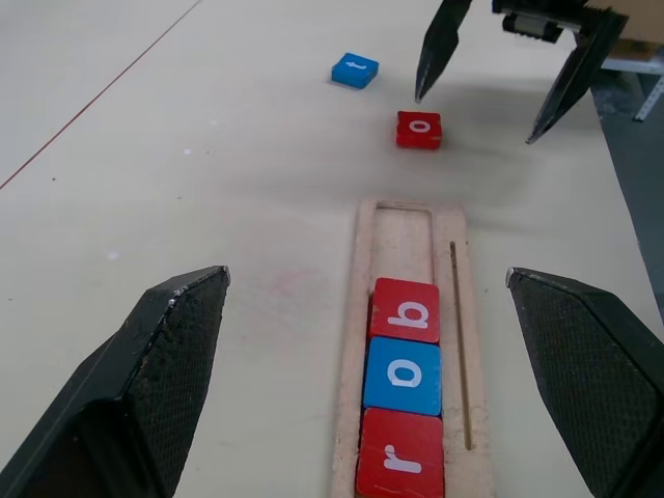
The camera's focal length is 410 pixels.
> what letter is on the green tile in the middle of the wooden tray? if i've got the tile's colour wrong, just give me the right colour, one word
Blue
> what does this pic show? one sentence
A wrist camera view of a pale table with red and blue letter tiles, some lined up in a wooden tray and two loose near another black gripper.
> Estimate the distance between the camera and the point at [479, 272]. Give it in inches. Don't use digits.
Eight inches
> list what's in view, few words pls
letter tiles, wooden tray, table, black grippers
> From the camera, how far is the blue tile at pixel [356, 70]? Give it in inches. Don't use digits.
Thirteen inches
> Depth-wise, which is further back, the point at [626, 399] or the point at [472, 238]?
The point at [472, 238]
